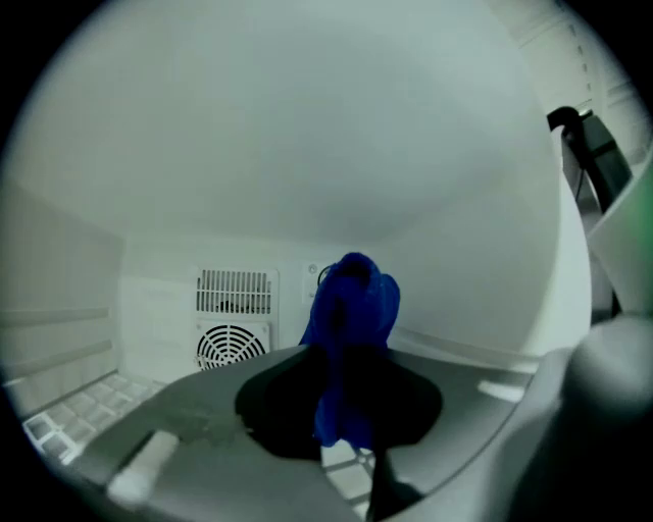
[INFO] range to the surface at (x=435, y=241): 116 millimetres
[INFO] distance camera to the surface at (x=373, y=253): 199 millimetres
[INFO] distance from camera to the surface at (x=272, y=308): 167 millimetres
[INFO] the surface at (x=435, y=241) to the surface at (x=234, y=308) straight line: 213 millimetres
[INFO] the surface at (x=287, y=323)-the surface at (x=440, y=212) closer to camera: The surface at (x=440, y=212)
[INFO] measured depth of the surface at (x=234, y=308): 153 millimetres
